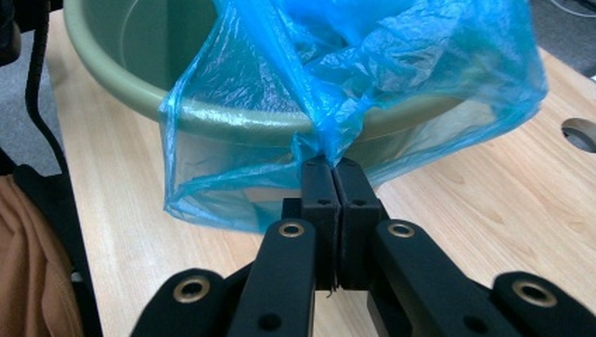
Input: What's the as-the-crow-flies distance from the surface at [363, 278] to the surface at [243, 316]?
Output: approx. 40 mm
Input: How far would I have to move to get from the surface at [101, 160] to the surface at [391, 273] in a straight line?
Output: approx. 349 mm
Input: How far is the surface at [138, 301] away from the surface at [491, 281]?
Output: approx. 299 mm
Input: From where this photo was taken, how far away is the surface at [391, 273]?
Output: approx. 63 mm
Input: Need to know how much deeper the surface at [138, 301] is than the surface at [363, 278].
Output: approx. 173 mm
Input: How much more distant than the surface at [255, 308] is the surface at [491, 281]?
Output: approx. 209 mm
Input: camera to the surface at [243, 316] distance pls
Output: approx. 49 mm
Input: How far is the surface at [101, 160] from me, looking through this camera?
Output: approx. 325 mm
